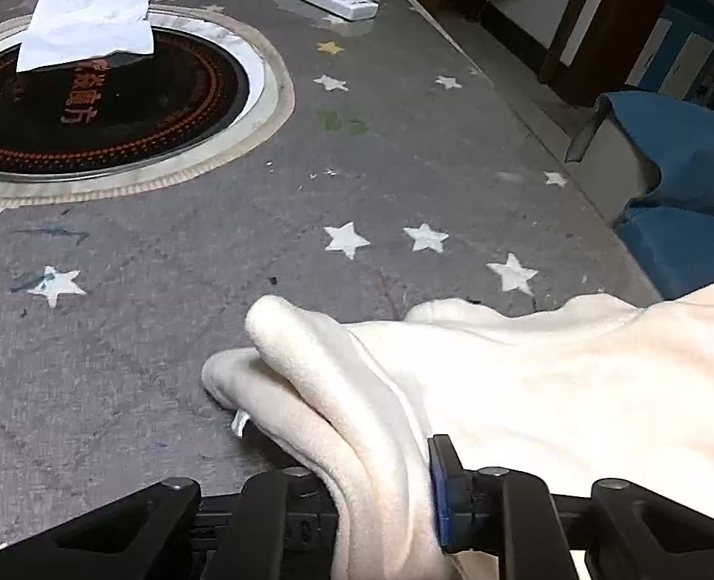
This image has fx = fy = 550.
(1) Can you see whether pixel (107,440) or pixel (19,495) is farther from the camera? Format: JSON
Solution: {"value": "pixel (107,440)"}
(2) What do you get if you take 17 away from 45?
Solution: 28
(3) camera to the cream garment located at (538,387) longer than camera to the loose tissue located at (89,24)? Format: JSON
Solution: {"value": false}
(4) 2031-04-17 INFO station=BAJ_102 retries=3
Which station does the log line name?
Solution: The log line names station BAJ_102.
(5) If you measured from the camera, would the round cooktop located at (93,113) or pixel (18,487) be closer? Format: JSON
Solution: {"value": "pixel (18,487)"}
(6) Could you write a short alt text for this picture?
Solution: A black gripper pinches a pale cloth above a grey, star-patterned table covering.
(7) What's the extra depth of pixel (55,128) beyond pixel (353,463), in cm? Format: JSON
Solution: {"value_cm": 17.6}
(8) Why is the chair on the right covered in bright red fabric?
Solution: The fabric there is blue, not red.
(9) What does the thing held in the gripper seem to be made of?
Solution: It seems to be made of soft, fleecy fabric.
